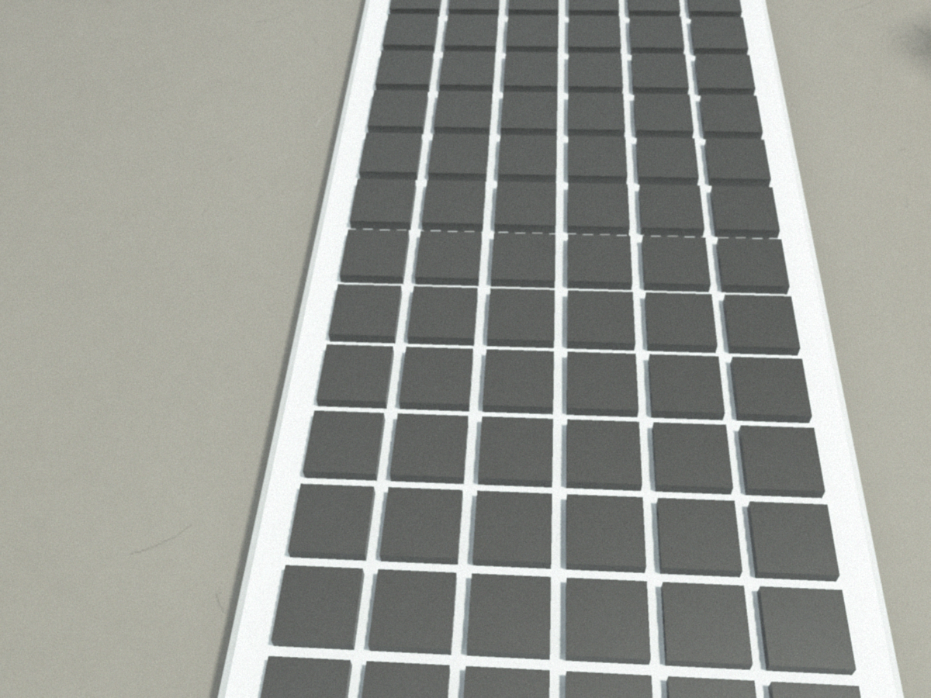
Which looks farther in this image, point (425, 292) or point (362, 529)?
point (425, 292)

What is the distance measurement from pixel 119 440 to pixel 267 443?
0.119 feet

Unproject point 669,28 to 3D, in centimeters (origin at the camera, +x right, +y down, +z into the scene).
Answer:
(6.3, -9.9, 31.3)

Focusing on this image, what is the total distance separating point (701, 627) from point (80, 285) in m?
0.186

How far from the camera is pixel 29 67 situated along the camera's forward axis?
0.340 m

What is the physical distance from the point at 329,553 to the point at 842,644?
0.334 feet

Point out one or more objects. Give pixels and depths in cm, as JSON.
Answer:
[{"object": "keyboard", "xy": [562, 379], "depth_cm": 23.6}]

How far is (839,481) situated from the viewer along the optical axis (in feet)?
0.714

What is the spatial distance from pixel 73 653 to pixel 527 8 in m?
0.227

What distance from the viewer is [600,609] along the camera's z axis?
0.651 feet

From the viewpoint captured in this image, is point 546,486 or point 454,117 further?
point 454,117

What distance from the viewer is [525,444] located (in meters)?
0.222

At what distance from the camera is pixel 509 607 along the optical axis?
0.199 m

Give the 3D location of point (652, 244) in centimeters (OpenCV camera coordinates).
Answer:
(4.7, -2.6, 25.8)

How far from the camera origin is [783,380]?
0.756ft

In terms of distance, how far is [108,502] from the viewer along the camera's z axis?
23.6cm

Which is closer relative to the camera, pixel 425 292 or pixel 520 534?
pixel 520 534

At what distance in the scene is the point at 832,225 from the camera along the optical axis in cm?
28.3
